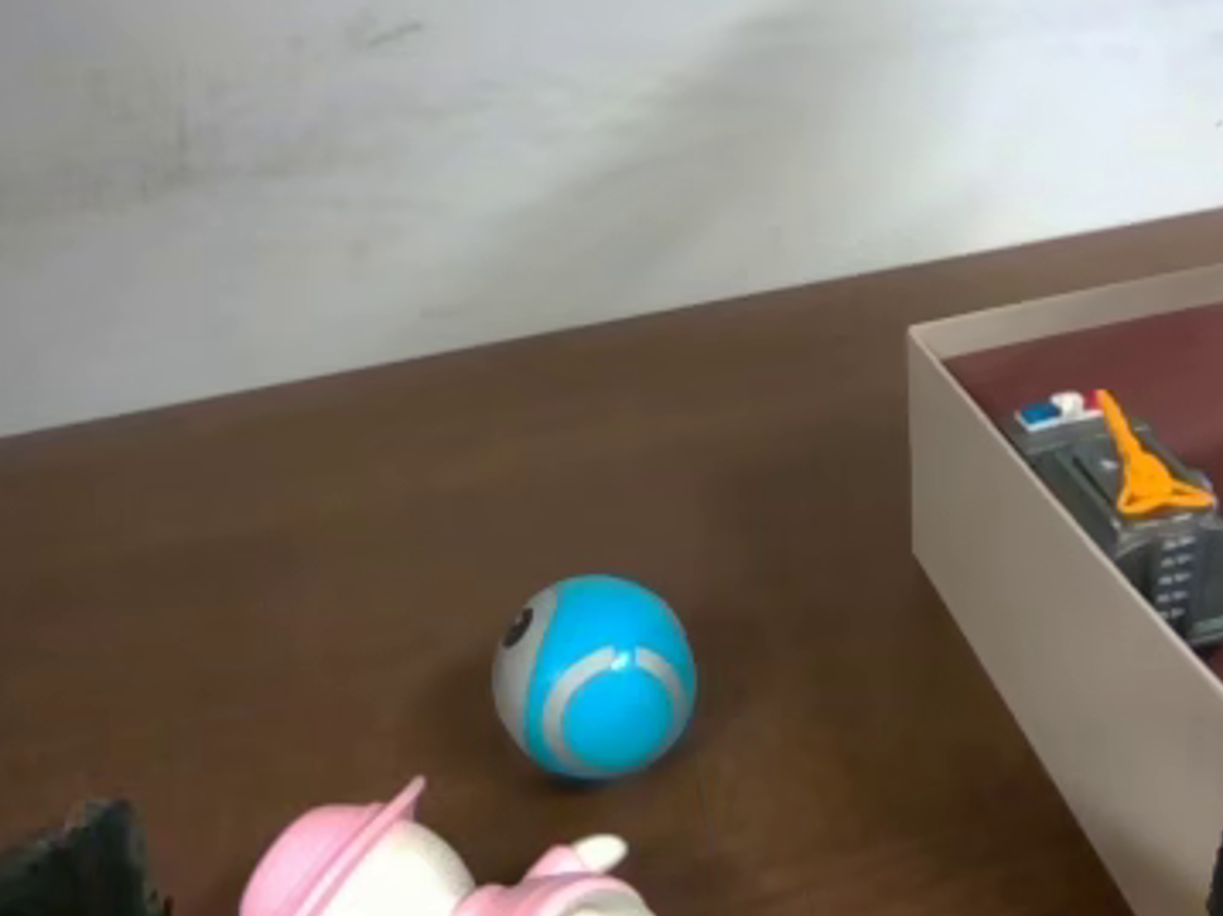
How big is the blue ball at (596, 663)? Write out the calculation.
Real size ≈ 5.6 cm
Edge pixels: (596, 579), (596, 777)
Size in pixels = 777 - 579 = 198 px
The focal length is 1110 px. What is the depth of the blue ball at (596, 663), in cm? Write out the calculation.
Depth = focal length · real size / size in pixels = 1110 · 5.6 / 198 = 31.4 cm
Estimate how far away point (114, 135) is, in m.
0.547
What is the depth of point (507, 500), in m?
0.483
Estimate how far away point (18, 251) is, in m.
0.567
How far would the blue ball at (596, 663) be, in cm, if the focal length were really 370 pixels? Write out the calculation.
Depth = focal length · real size / size in pixels = 370 · 5.6 / 198 = 10.5 cm
